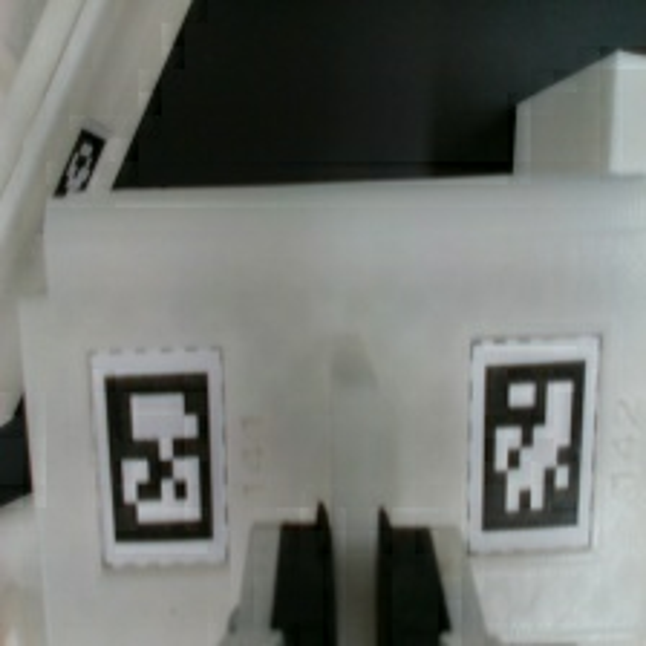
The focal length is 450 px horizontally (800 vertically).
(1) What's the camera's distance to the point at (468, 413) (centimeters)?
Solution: 11.6 centimeters
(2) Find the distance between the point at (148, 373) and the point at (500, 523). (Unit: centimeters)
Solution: 9.3 centimeters
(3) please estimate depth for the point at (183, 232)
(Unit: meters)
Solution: 0.111 meters
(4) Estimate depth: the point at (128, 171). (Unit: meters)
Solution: 0.180 meters
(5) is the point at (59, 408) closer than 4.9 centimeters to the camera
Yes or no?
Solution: No
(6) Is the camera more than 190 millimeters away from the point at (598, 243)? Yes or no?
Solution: No
